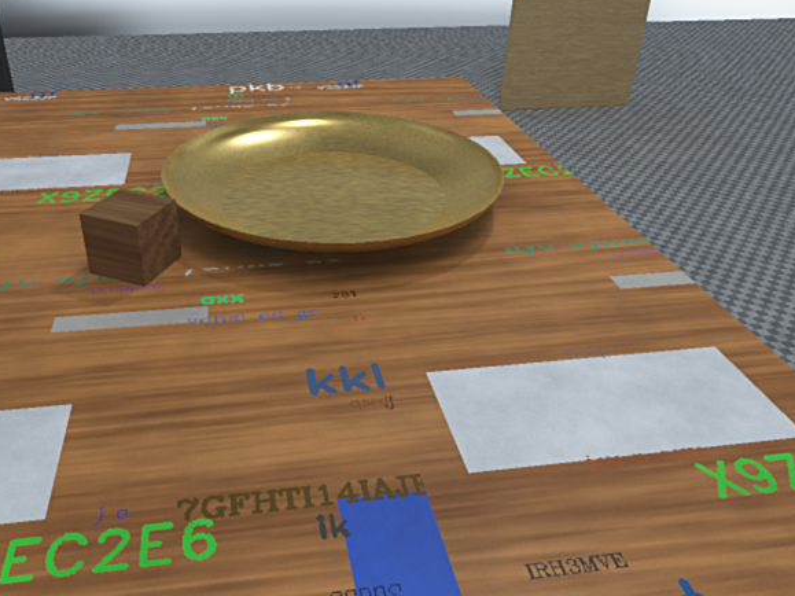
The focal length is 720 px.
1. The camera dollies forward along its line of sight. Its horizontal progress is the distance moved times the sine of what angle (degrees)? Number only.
58
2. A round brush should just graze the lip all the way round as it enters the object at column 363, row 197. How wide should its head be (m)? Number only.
0.264
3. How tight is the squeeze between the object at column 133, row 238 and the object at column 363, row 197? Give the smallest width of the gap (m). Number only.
0.011
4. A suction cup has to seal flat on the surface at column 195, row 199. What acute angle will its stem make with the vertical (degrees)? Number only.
24
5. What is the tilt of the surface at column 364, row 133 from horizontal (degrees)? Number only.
28
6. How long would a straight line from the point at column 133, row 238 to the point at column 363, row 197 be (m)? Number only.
0.201
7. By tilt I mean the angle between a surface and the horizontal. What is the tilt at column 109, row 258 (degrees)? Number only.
90
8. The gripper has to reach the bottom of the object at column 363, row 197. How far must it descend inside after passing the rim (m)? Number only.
0.025
